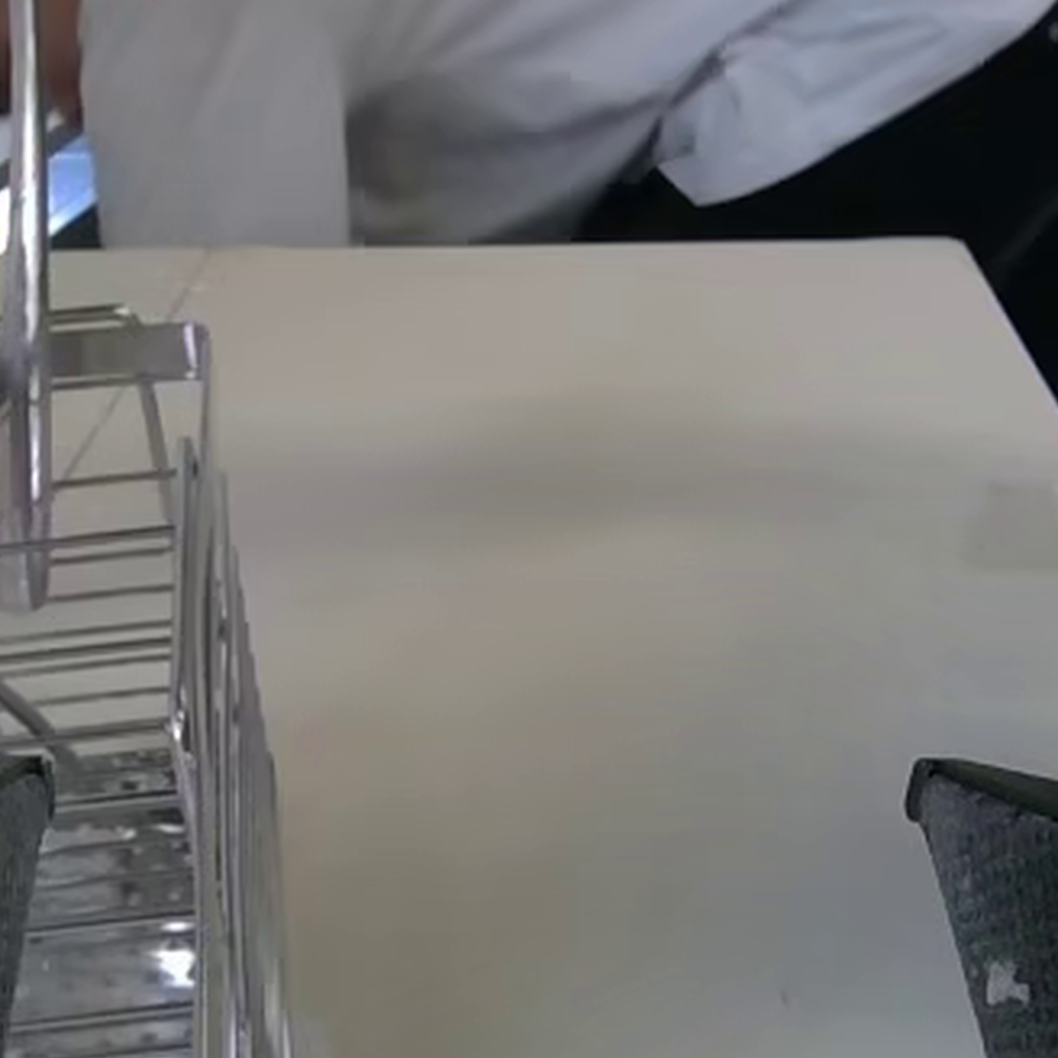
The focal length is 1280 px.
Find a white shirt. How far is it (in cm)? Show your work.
Pixel: (295, 85)
Opposite edges: (82, 85), (943, 85)
Apparent size = 943 - 82 = 861 px
Real size ≈ 50.6 cm
Distance from the camera = focal length × real size / apparent size = 1280 × 50.6 / 861 = 75.2 cm
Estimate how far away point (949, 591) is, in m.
0.405
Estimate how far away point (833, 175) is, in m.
0.773
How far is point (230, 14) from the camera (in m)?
0.707
